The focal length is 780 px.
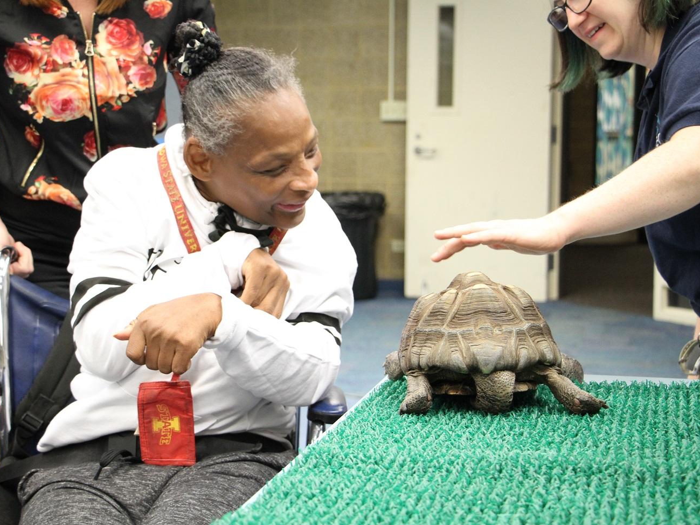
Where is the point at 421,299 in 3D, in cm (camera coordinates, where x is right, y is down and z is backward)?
(15, 8, -163)

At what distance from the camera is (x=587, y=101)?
39.1 feet

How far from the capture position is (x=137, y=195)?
60.8 inches

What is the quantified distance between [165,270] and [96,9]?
2.40 ft

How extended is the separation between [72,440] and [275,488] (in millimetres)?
637

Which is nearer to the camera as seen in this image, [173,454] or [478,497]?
[478,497]

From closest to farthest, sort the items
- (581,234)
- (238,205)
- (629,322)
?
(581,234)
(238,205)
(629,322)

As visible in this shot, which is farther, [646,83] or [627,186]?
[646,83]

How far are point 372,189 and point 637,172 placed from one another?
6.23 metres

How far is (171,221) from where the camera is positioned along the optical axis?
154cm

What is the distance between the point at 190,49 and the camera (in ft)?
4.87

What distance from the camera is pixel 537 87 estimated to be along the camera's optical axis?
21.7 ft

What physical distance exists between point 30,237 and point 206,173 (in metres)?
0.68

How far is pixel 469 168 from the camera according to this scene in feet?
22.3

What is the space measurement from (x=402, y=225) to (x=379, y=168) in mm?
588

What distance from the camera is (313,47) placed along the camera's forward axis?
723cm

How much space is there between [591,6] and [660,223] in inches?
18.0

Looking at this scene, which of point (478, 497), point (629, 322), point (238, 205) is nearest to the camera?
point (478, 497)

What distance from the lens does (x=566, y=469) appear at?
111 centimetres

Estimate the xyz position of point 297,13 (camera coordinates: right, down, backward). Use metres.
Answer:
(-0.49, -2.30, -7.20)

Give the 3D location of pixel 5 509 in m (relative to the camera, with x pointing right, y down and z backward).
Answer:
(-0.65, 0.47, -1.46)

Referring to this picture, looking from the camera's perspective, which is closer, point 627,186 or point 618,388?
point 627,186

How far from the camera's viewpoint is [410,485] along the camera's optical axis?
104 cm
